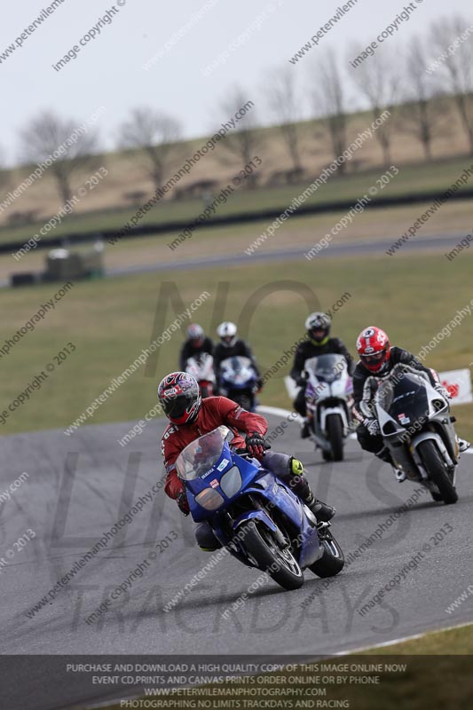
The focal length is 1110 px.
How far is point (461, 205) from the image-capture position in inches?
2066

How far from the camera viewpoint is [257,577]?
862 cm

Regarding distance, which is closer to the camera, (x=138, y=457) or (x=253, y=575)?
(x=253, y=575)

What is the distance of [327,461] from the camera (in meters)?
14.3

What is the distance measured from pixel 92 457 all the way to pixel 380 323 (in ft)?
49.8

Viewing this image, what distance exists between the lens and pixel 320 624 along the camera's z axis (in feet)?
22.1

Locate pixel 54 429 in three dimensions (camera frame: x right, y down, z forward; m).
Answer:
(-3.64, 1.50, 22.28)

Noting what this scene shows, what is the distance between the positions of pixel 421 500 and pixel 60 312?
31.9 meters

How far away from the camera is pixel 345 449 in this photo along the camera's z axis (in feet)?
50.2

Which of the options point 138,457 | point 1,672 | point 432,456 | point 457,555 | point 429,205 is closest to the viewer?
point 1,672

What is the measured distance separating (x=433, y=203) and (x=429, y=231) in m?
4.92

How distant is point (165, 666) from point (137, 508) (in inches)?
262

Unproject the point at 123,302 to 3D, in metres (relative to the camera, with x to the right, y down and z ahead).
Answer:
(-4.24, -1.99, 41.94)

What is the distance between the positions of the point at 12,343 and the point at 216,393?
18385mm

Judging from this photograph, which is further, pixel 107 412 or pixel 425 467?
pixel 107 412

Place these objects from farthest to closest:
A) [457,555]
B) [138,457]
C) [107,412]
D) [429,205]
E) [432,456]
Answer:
1. [429,205]
2. [107,412]
3. [138,457]
4. [432,456]
5. [457,555]

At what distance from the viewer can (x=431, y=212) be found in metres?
51.0

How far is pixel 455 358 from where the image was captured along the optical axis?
23.8m

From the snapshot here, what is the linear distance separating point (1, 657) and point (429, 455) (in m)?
4.25

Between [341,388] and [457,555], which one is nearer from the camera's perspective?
[457,555]

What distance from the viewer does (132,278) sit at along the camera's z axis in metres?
48.3

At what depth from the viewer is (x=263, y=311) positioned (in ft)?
118

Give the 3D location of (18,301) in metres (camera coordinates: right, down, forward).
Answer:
(-9.01, -2.22, 45.94)
